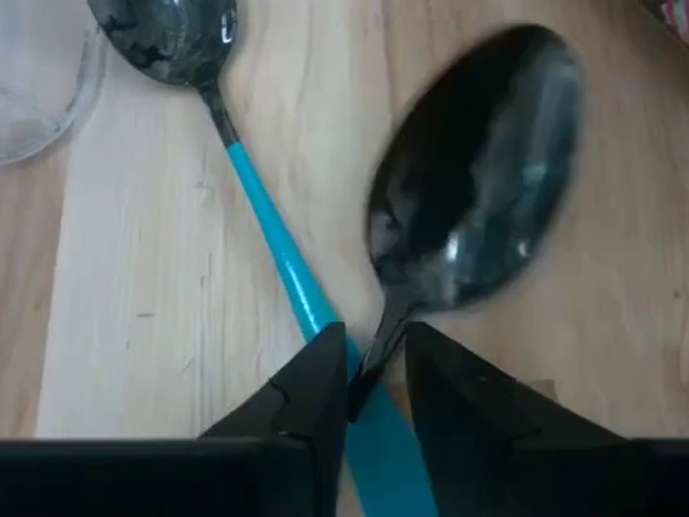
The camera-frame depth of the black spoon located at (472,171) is 90 millimetres.
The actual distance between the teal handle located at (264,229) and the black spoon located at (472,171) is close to 49 millimetres.
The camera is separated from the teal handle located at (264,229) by 109 millimetres.
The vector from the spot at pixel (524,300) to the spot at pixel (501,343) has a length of 11 millimetres.
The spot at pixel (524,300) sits 103 millimetres from the camera.
